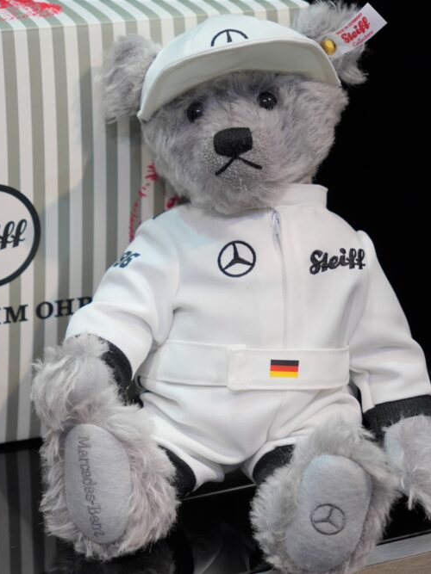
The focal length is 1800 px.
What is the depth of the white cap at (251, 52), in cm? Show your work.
Endpoints: (136, 113), (338, 76)
True span: about 9.9 cm
Apparent span = sqrt((338 - 136)^2 + (113 - 76)^2) = 205 px
Depth = focal length * true span / apparent span = 1800 * 9.9 / 205 = 86.9 cm
